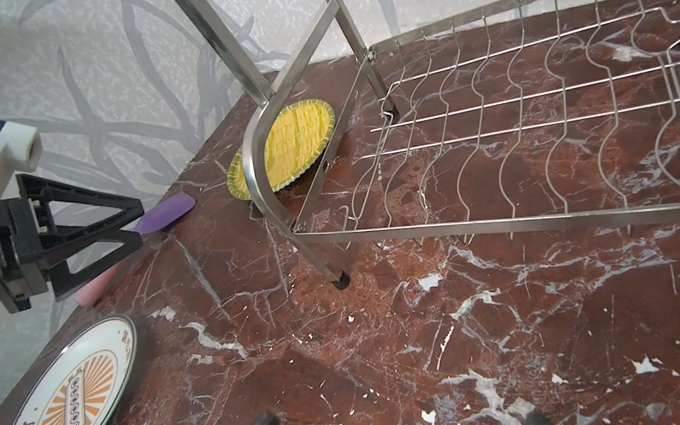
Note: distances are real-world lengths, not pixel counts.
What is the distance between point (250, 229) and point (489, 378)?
1.143 ft

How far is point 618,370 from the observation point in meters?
0.20

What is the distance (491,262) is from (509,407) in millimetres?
105

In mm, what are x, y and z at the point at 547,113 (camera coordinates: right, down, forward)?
(210, -94, 341)

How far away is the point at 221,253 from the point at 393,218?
0.795 ft

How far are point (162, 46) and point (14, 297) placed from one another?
0.58 meters

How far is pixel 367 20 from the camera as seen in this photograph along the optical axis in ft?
2.07

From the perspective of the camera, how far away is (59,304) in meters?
0.67

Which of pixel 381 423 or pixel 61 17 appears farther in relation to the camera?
pixel 61 17

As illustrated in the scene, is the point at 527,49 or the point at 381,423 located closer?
the point at 381,423

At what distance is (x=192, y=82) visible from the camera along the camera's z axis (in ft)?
2.65

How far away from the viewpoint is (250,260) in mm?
457

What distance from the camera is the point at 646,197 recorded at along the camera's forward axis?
9.60 inches

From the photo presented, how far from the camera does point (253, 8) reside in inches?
29.22

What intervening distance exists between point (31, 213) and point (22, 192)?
0.01 metres

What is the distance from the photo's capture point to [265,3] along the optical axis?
0.72 metres

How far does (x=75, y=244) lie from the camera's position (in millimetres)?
314

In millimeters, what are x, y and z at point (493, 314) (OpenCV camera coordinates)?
(117, 72, 260)

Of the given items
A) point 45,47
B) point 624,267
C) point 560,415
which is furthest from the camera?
point 45,47

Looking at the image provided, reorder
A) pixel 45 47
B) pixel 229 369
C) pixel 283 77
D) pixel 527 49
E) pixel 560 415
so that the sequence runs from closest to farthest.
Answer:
pixel 560 415 → pixel 283 77 → pixel 229 369 → pixel 527 49 → pixel 45 47

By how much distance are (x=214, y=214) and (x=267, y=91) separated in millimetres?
307

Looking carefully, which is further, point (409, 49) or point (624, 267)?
point (409, 49)

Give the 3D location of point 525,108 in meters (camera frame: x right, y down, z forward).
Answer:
(0.197, -0.102, 0.361)
